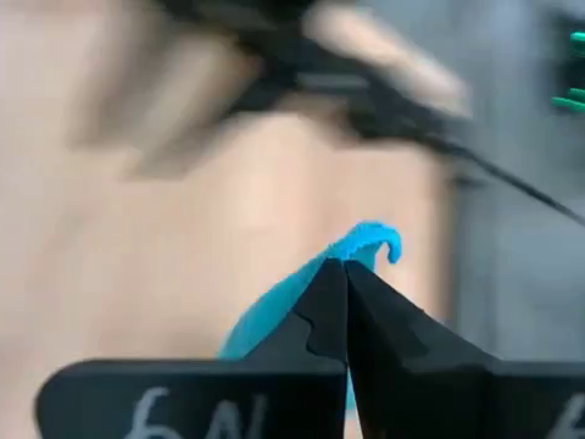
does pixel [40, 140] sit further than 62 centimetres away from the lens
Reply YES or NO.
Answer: NO
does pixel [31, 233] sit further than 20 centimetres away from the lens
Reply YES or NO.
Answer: YES
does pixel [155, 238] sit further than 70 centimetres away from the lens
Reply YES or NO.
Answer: NO
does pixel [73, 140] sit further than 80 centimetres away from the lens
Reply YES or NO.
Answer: NO
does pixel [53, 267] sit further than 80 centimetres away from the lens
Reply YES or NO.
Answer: NO
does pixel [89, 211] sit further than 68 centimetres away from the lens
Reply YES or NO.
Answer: NO
